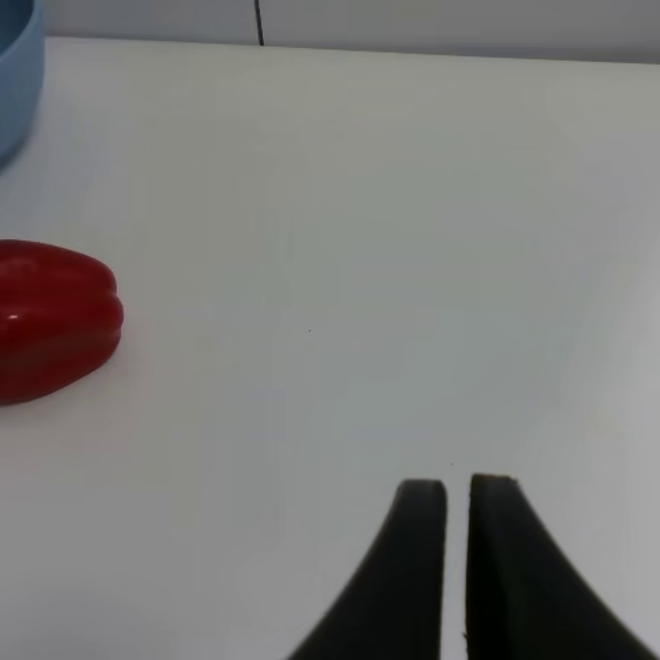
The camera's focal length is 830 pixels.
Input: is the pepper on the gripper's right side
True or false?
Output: false
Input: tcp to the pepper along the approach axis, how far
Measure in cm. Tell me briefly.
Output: About 27.0 cm.
